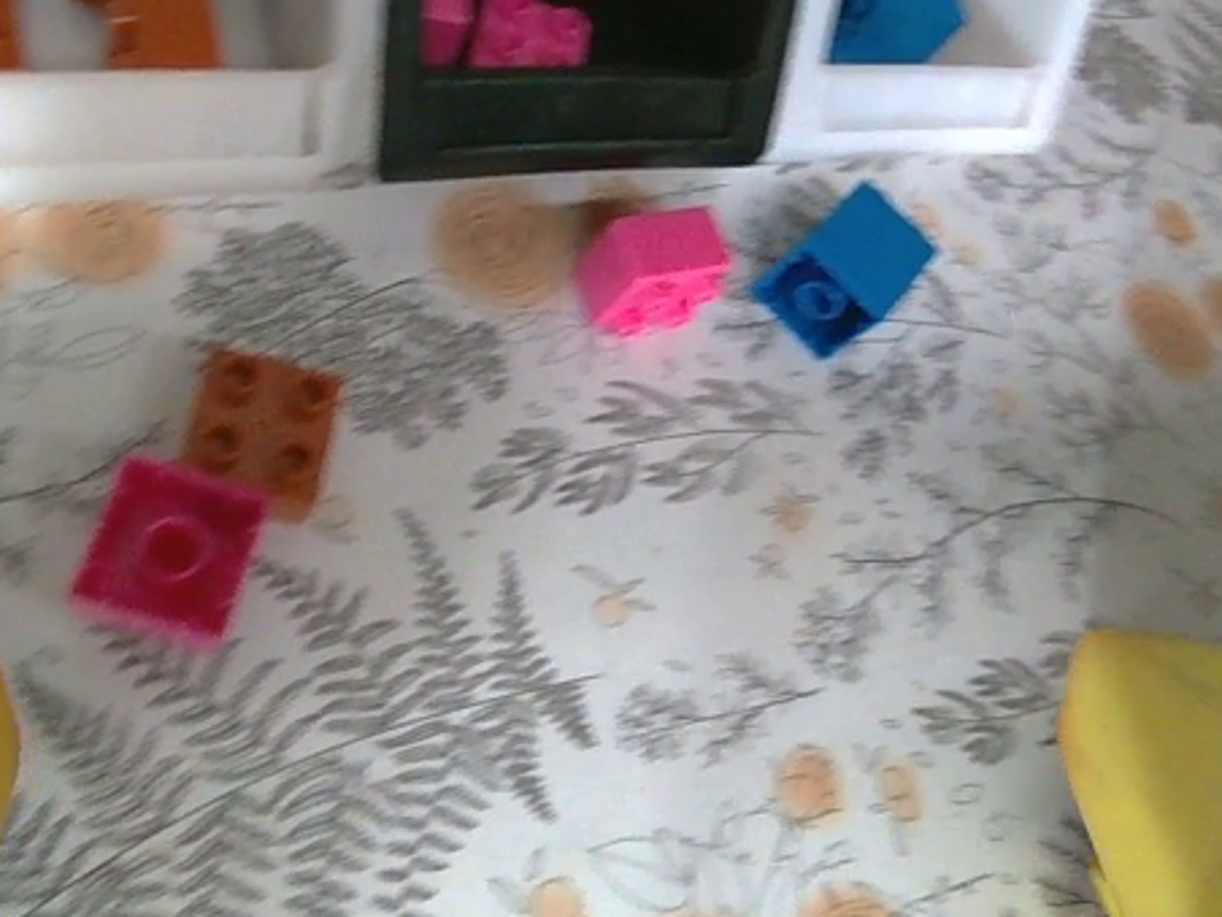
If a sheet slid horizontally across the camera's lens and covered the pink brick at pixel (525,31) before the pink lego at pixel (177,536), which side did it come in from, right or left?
right
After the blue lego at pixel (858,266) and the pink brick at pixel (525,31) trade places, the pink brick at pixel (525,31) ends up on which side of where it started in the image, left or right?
right
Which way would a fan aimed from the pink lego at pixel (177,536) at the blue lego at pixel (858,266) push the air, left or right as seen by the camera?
right
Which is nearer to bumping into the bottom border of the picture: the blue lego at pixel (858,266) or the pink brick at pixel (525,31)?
the blue lego
